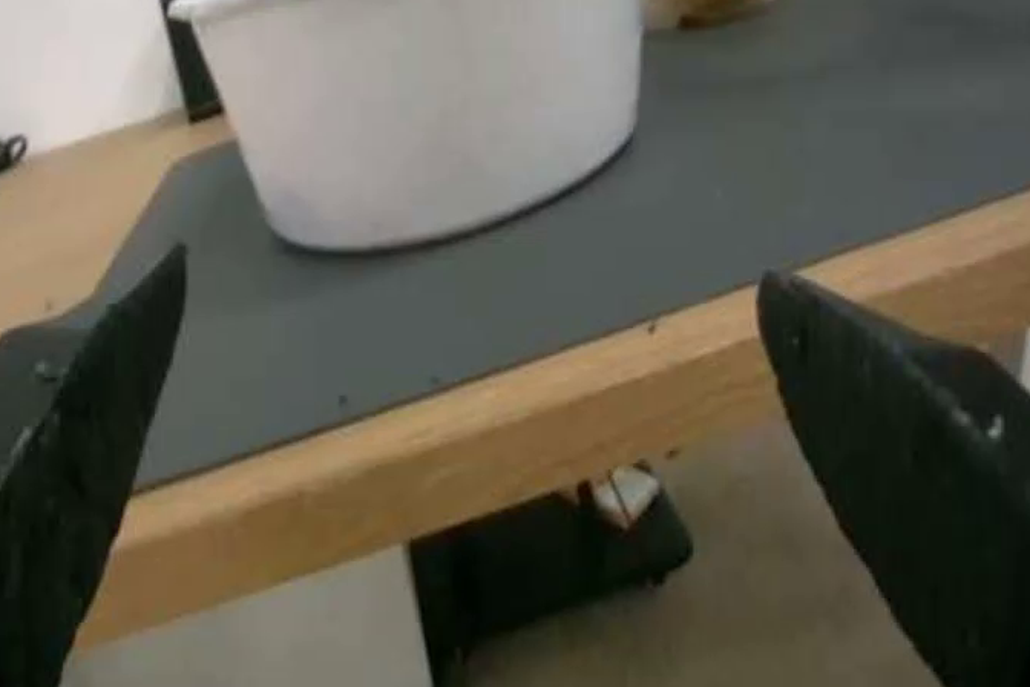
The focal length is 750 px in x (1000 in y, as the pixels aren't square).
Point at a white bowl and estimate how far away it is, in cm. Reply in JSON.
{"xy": [425, 71], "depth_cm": 27.0}
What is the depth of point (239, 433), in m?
0.23
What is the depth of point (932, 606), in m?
0.09
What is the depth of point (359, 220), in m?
0.30
